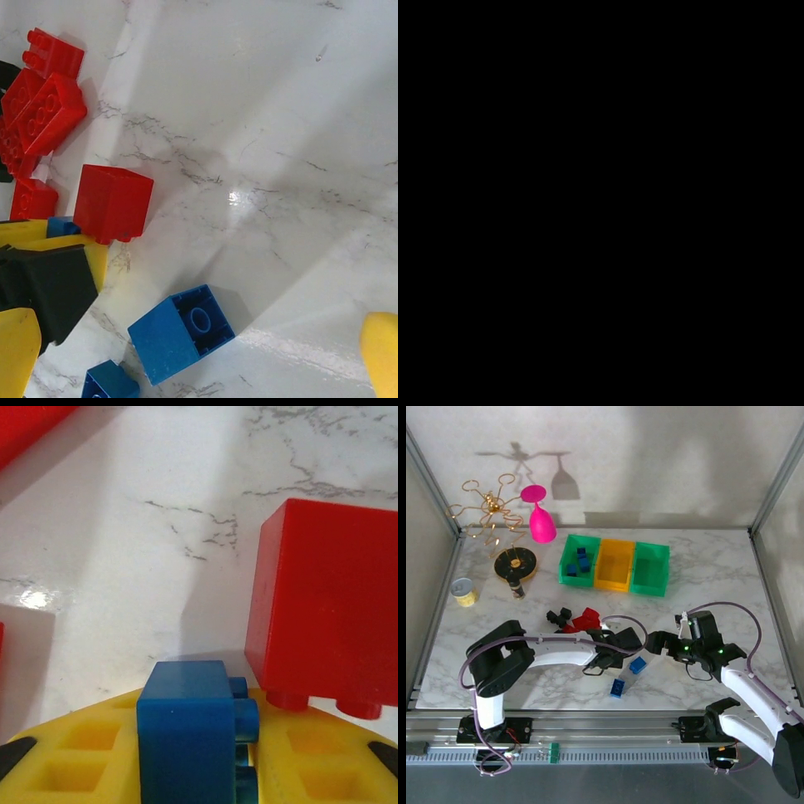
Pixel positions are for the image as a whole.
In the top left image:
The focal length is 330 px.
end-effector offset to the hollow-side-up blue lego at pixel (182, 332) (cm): left: 0.8, then down: 4.6, then forward: 4.2
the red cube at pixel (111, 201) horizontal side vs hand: left
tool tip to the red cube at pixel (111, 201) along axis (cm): 9.8
